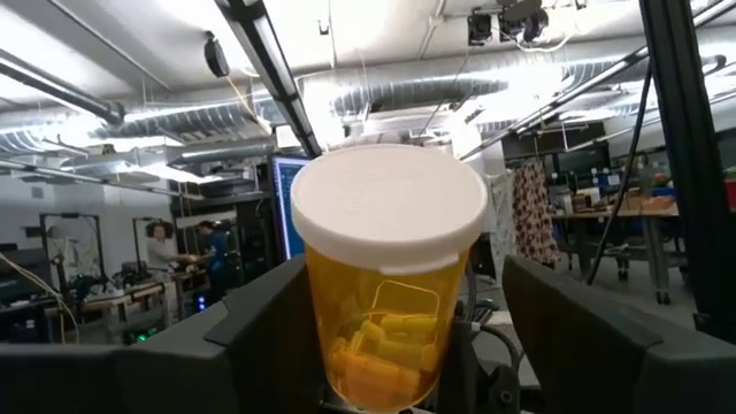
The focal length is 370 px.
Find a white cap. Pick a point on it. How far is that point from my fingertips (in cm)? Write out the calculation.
Where the fingertips would meet: pixel (405, 275), depth ≈ 11.0 cm
White cap: pixel (389, 200), depth ≈ 8.0 cm
Ahead = object depth - fingertip depth = 8.0 - 11.0 = -3.0 cm
Right of the fingertips ≈ -0.6 cm
Down from the fingertips ≈ -2.1 cm
Straight-line distance = √(ahead² + right² + down²) = √((-3.0)² + (-0.6)² + (-2.1)²) = 3.7 cm
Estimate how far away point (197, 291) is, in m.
5.300
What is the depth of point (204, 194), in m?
5.600
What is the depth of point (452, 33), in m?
3.585
